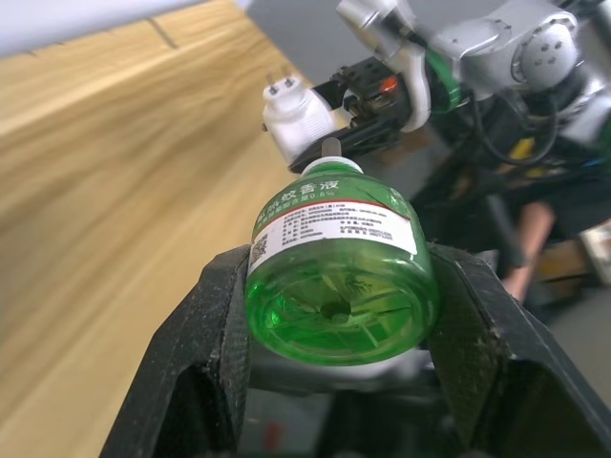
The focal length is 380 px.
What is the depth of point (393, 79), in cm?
27.2
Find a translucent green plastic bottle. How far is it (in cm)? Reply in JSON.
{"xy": [342, 293], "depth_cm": 7.7}
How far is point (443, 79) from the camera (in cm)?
26.6
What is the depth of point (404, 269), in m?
0.07
